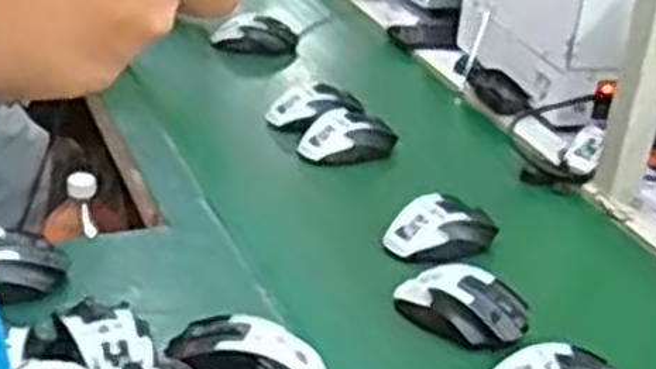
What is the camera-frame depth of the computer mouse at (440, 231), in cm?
102.2
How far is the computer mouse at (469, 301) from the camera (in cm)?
91.0
